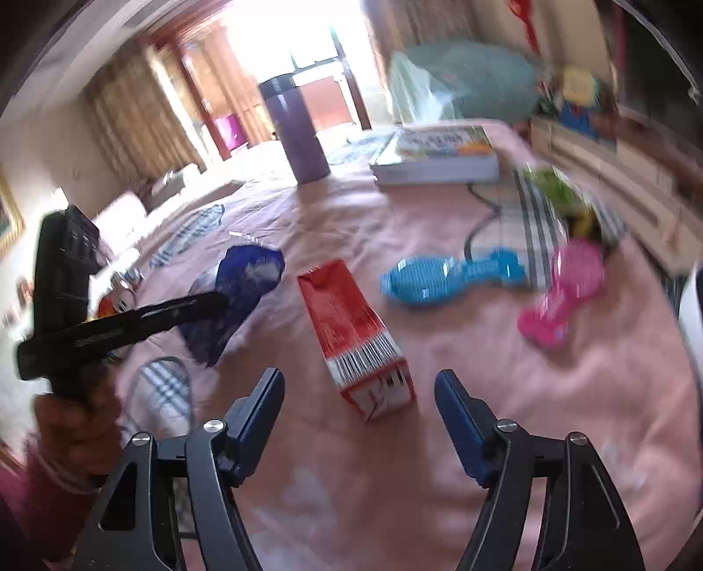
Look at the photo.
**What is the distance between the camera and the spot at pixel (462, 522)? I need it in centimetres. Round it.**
9

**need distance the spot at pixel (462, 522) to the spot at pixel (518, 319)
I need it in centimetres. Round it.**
12

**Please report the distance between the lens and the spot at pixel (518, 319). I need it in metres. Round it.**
0.15

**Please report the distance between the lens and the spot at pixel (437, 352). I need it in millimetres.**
156

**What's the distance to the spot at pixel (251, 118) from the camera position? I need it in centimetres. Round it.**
283

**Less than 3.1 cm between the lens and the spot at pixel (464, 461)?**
No

